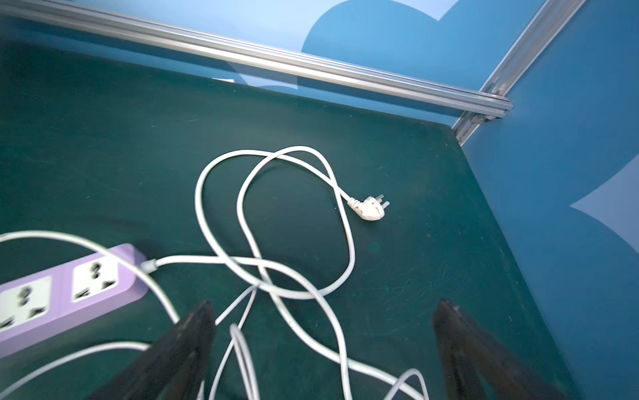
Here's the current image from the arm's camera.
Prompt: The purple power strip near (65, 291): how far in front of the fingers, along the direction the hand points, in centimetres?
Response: Close to 8.3 centimetres.

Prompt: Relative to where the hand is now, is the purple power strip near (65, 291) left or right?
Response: It's left for the purple power strip near (65, 291).

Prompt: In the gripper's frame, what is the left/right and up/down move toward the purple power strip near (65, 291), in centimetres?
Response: Go 24.0 centimetres left and 8.8 centimetres down.

